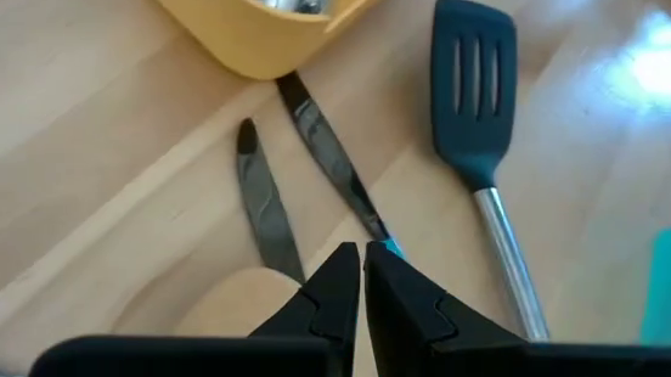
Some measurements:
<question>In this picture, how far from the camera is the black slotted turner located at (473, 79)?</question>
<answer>25.8 cm</answer>
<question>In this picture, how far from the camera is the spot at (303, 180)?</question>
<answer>22.5 cm</answer>
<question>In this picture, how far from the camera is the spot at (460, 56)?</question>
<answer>25.3 cm</answer>
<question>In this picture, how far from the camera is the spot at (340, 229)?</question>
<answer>22.6 cm</answer>
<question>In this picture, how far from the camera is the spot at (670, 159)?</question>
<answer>35.1 cm</answer>
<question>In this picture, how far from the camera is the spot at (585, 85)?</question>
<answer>33.8 cm</answer>
